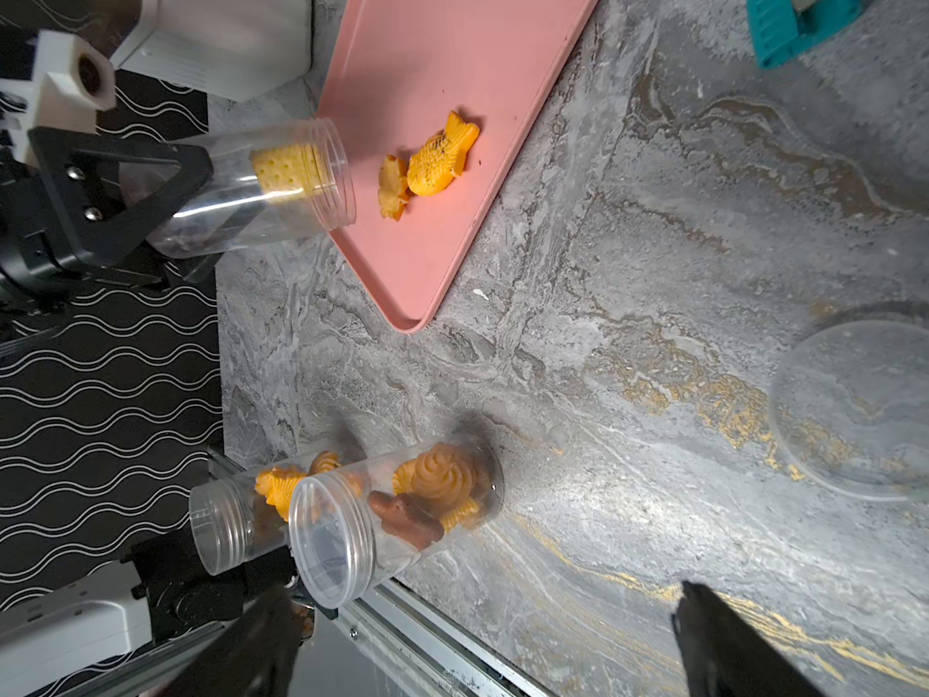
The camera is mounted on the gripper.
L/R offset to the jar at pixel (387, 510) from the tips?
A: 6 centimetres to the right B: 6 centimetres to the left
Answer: B
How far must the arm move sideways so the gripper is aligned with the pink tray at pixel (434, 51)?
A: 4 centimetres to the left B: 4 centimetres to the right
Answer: A
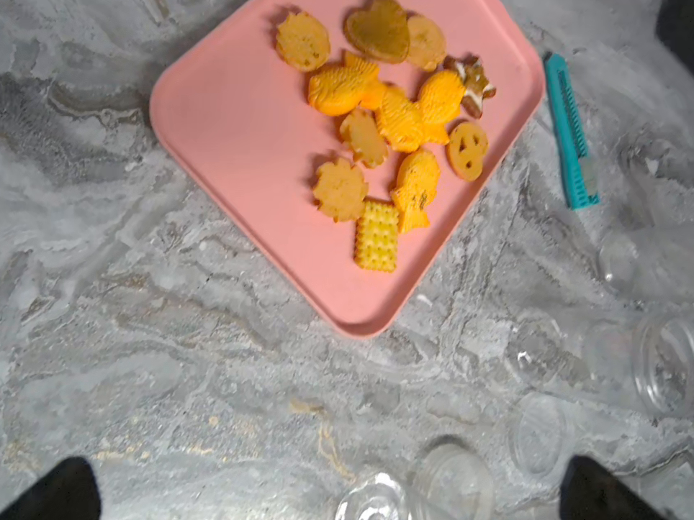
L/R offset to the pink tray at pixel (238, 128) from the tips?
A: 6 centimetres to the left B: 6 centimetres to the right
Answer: A
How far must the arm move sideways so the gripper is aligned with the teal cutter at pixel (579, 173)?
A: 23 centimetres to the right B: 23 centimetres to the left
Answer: A
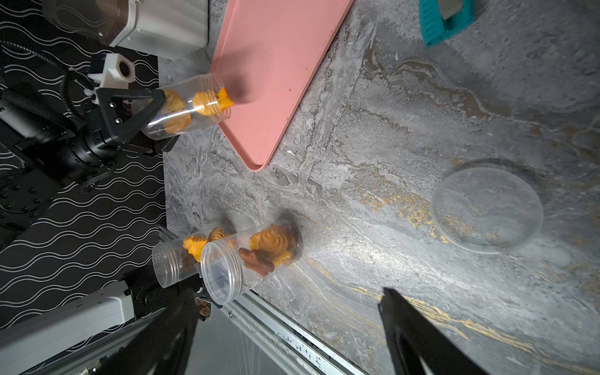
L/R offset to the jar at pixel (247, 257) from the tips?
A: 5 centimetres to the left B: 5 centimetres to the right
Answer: A
